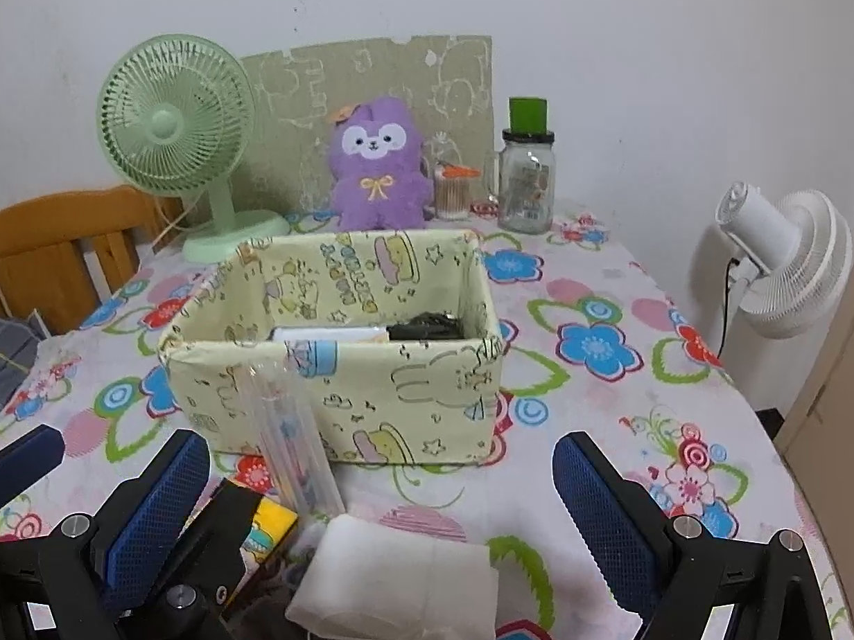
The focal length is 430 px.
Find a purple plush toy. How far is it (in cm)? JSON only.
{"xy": [381, 188], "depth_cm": 55.2}
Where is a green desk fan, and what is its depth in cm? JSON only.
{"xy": [177, 107], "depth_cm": 41.7}
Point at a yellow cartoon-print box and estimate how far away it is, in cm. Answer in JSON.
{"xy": [396, 404], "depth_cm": 22.7}
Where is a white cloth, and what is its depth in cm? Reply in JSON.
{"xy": [419, 598], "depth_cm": 15.2}
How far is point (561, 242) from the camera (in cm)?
52.7
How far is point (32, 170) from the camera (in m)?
0.667
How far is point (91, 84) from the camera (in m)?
0.583
